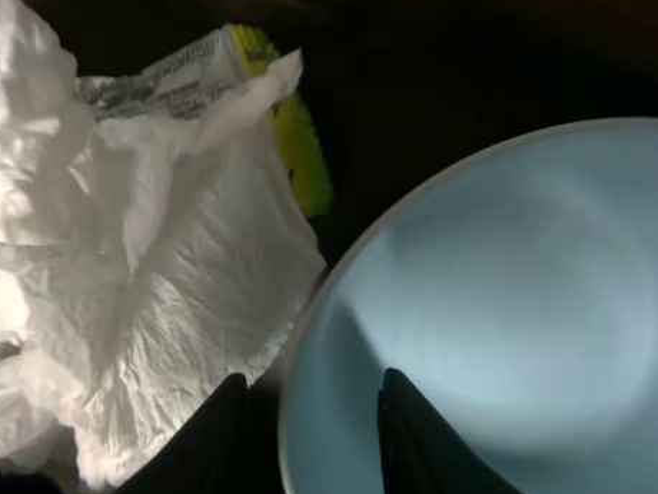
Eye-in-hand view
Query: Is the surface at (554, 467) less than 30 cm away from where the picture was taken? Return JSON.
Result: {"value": true}
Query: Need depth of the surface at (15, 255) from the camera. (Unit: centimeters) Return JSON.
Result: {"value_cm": 6.5}
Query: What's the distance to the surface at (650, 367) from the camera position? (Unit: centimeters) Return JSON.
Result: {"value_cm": 13.4}
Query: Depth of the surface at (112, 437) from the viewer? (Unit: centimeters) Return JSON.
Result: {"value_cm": 9.3}
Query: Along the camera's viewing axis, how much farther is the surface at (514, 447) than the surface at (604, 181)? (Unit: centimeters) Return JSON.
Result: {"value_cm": 3.1}
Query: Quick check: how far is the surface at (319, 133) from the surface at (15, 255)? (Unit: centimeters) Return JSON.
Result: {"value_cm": 8.0}
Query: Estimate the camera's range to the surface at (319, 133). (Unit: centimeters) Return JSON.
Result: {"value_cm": 12.5}
